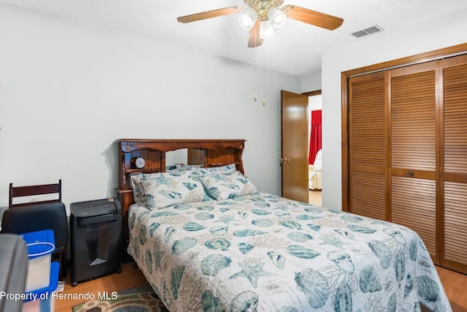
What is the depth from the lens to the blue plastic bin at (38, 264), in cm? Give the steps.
Opposite edges: (38, 231), (41, 289)
Physical size parallel to the image plane ≈ 29.2 cm
Size in the image = sqrt((41 - 38)^2 + (289 - 231)^2) = 58 px
Focal length ≈ 260 px
Depth = focal length * physical size / size in the image = 260 * 29.2 / 58 = 130.9 cm
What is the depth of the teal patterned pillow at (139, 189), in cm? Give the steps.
Opposite edges: (138, 173), (137, 204)
Physical size parallel to the image plane ≈ 31.7 cm
Size in the image = sqrt((138 - 137)^2 + (204 - 173)^2) = 31 px
Depth = focal length * physical size / size in the image = 260 * 31.7 / 31 = 265.9 cm
